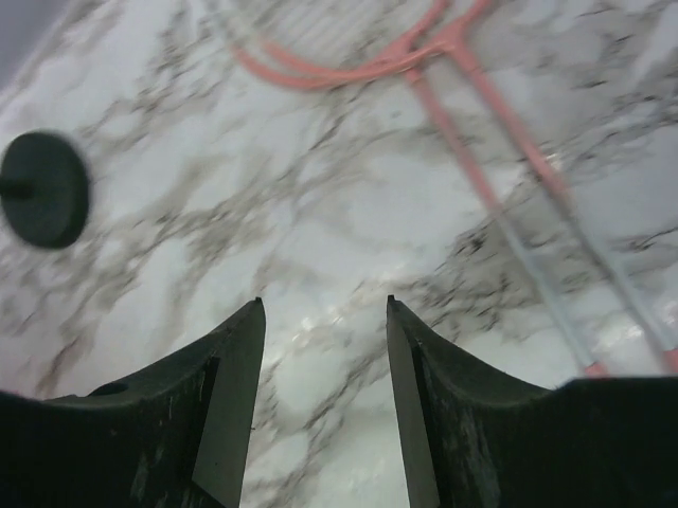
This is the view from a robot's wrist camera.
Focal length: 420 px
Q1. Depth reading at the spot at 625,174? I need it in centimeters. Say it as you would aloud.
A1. twenty-three centimetres

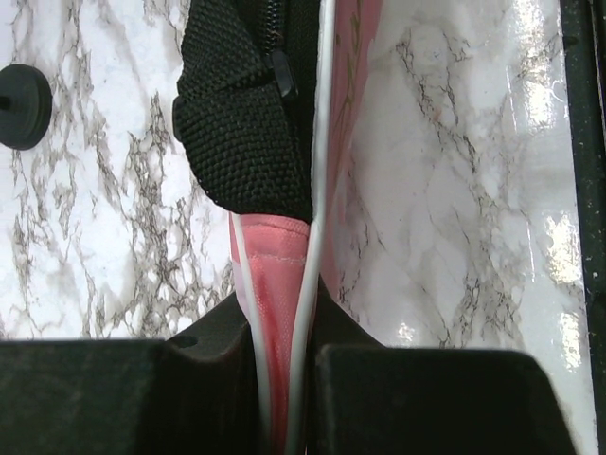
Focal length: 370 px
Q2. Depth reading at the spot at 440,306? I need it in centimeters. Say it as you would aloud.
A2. thirty centimetres

